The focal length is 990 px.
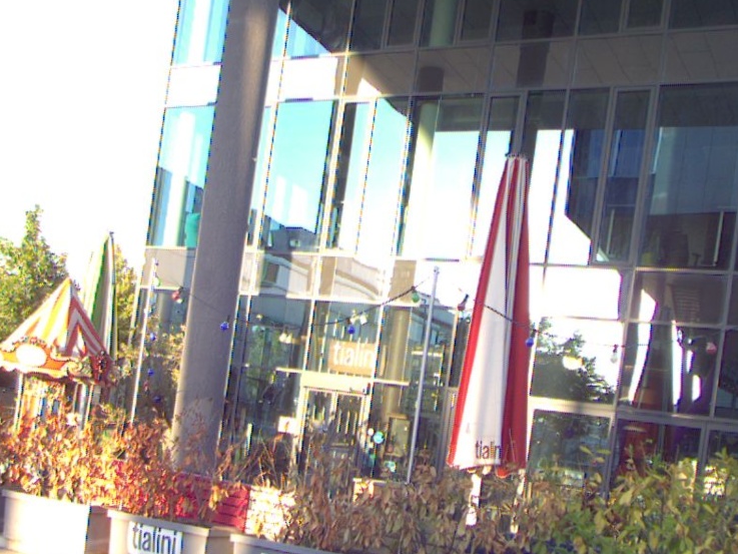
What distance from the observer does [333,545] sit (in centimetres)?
705

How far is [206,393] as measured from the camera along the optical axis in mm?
11697

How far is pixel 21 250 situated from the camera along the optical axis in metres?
30.3

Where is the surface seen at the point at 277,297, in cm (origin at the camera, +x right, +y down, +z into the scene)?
(-166, 36, 1785)

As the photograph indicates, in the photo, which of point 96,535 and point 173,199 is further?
point 173,199

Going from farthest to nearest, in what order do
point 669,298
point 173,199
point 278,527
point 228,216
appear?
point 173,199, point 669,298, point 228,216, point 278,527

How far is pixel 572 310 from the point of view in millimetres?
15559

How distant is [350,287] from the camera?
1726cm

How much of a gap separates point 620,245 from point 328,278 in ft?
16.2

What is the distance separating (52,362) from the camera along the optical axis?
36.3ft

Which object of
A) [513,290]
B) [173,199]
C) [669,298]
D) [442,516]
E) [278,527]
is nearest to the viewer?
[442,516]

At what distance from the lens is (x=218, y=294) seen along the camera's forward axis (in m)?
11.8

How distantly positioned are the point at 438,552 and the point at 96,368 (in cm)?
575

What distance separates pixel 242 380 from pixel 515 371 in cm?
822

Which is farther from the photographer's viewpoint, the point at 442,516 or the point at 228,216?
the point at 228,216

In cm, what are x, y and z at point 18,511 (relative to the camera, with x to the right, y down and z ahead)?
(-307, 196, 827)

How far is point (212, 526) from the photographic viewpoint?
7939mm

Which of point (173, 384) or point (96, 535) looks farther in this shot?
point (173, 384)

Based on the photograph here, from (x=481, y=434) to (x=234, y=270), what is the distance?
3626 millimetres

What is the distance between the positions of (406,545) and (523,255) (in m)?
4.86

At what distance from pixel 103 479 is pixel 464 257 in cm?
925

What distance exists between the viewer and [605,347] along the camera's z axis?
266 inches

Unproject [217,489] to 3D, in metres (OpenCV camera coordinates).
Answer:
(-1.25, 1.68, 7.95)
